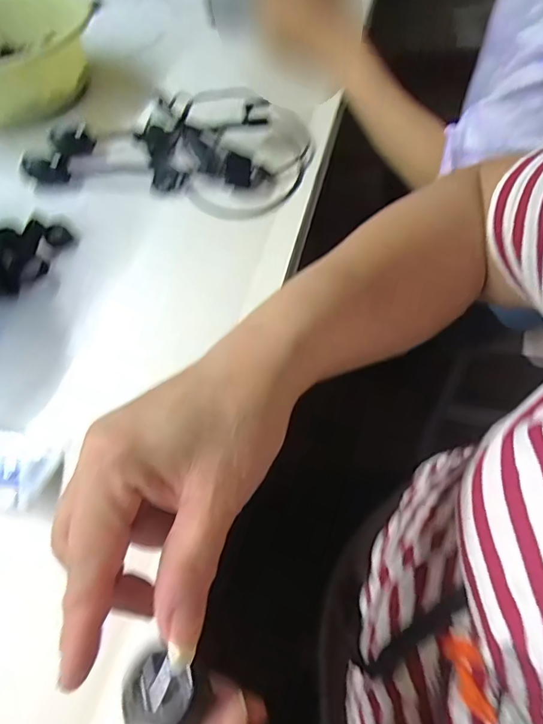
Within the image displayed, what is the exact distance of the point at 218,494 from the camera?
6.65 inches

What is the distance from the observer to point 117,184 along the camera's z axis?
0.457 metres

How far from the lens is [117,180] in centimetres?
45.9

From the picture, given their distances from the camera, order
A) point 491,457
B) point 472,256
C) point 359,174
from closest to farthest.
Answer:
point 491,457 < point 472,256 < point 359,174

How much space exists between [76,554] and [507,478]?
0.182 m

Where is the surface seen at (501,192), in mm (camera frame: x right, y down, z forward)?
(130, -96, 269)

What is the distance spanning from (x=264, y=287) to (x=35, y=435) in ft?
0.689

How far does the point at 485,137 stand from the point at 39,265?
41.9 cm

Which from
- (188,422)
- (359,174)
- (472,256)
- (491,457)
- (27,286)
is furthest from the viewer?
(359,174)

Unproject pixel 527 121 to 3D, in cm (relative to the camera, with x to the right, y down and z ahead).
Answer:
(22.1, -20.8, 41.3)

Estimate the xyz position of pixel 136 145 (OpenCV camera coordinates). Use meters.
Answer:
(-0.138, -0.220, 0.486)

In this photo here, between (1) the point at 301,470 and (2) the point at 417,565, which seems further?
(1) the point at 301,470

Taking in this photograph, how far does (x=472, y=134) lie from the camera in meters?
0.452

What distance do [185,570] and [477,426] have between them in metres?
0.813

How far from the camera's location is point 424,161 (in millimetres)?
513

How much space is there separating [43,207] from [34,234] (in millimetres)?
52

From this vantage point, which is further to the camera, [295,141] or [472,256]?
[295,141]

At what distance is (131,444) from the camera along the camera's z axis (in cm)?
16.7

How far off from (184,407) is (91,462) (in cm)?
3.7

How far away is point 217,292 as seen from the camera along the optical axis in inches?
16.13

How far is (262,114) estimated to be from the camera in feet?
1.564

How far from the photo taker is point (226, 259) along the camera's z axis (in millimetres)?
413

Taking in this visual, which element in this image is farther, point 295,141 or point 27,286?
point 295,141
